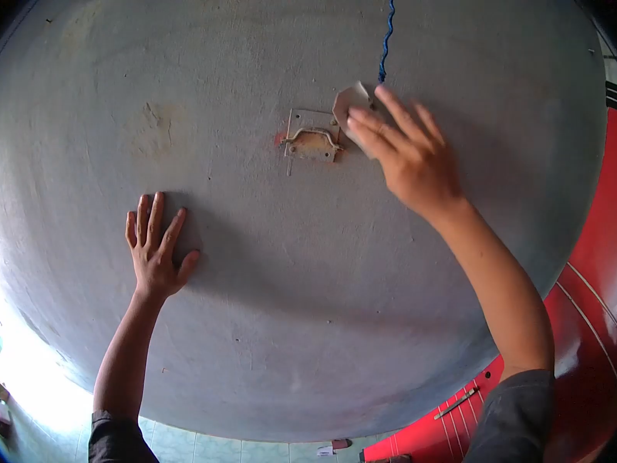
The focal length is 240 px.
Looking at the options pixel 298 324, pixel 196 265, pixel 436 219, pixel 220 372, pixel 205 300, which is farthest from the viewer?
pixel 220 372

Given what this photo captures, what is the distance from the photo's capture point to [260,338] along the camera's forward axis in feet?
1.502

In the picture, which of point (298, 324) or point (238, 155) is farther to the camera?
point (298, 324)

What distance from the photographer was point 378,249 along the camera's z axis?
0.364 m

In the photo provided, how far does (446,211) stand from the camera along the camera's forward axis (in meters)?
0.236

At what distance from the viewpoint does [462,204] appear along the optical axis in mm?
229

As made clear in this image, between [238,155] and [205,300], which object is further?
[205,300]

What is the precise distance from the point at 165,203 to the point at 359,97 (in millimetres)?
292

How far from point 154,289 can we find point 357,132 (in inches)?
14.52

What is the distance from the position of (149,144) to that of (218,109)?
111mm

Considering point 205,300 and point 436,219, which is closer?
point 436,219

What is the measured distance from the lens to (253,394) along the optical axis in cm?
60.7

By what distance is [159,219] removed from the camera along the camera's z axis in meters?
0.294

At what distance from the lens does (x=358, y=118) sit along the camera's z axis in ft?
0.826

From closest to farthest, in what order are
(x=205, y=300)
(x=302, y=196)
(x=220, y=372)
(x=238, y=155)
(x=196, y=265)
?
(x=238, y=155)
(x=302, y=196)
(x=196, y=265)
(x=205, y=300)
(x=220, y=372)

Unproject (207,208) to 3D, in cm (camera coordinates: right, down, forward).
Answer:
(-14.0, -3.3, 30.9)

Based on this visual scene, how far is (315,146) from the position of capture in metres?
0.279

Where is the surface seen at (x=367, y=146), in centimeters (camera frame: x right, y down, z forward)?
(6.7, -9.6, 25.0)

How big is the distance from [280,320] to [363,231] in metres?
0.233

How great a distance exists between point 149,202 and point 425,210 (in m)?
0.367

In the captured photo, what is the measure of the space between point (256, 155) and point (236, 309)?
280mm

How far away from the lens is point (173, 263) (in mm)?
328

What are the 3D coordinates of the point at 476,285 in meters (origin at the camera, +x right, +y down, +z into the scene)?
(0.203, 0.063, 0.228)
